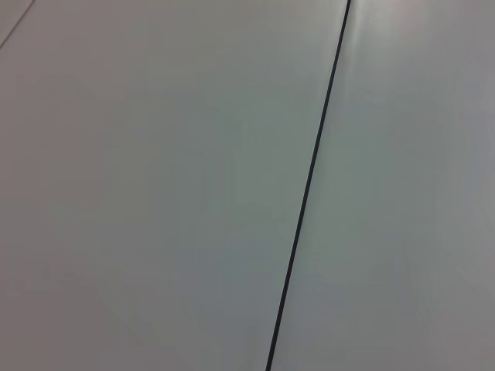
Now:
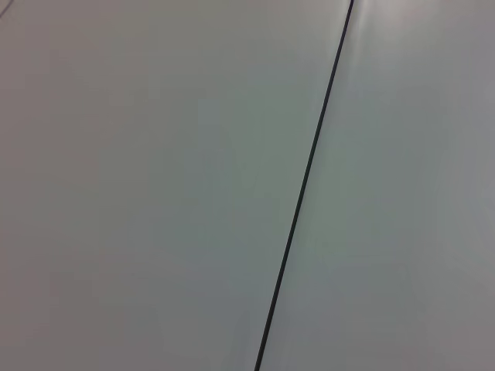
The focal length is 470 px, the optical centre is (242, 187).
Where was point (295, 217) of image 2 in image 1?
[298, 225]
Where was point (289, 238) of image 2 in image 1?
[293, 246]
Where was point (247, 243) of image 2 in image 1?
[252, 253]
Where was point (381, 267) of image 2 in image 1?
[385, 272]
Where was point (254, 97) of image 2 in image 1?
[253, 106]
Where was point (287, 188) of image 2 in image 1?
[289, 197]
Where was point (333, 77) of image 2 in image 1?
[332, 82]
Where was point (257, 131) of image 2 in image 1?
[257, 139]
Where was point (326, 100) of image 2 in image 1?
[325, 106]
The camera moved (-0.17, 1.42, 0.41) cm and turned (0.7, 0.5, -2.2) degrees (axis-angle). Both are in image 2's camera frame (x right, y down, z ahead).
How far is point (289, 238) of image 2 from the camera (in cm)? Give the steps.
In image 1: (293, 246)
Lens distortion: small
With the camera's turn undone = (293, 246) rotated by (-0.7, -0.5, 2.2) degrees = (287, 254)
Parallax in y = 254 - 238 = 16 px
Pixels from centre = 254 - 187 = 67 px
Depth = (focal length * move down - pixels from centre * move ahead) / parallax = (470 * 1.42 - 67 * 0.41) / 16 = (667.4 - 27.47) / 16 = 639.93 / 16 = 40.0 cm
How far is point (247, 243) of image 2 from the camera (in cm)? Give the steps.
In image 1: (252, 253)
Lens distortion: small
With the camera's turn undone = (252, 253) rotated by (-0.7, -0.5, 2.2) degrees = (245, 259)
Parallax in y = 259 - 243 = 16 px
Pixels from centre = 259 - 187 = 72 px
Depth = (focal length * move down - pixels from centre * move ahead) / parallax = (470 * 1.42 - 72 * 0.41) / 16 = (667.4 - 29.52) / 16 = 637.88 / 16 = 39.9 cm
